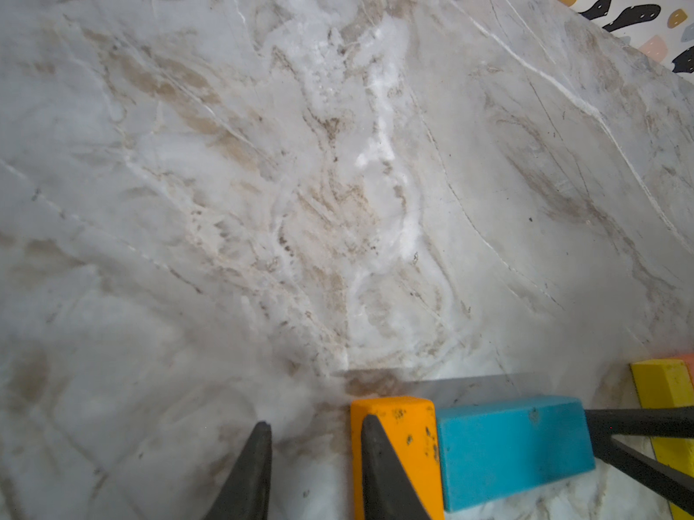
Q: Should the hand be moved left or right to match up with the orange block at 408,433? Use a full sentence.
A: The orange block at 408,433 lies to the gripper's right.
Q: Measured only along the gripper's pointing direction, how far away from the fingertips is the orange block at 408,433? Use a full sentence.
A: The remaining forward travel before the fingers are even with the orange block at 408,433 is 0.6 centimetres.
